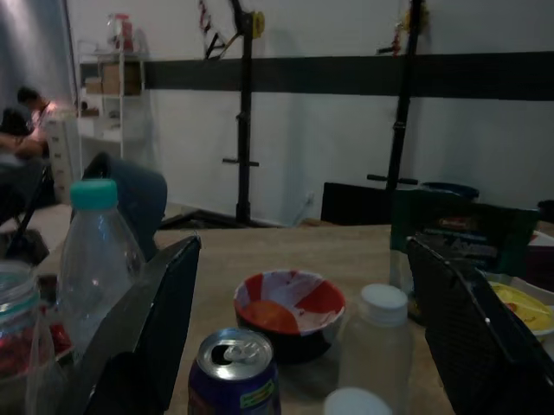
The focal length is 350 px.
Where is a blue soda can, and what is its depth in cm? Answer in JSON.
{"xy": [235, 373], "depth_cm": 23.1}
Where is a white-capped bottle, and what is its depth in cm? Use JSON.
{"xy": [371, 337], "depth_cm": 28.6}
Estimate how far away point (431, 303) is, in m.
0.090
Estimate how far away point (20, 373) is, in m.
0.161
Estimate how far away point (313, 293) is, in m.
0.435
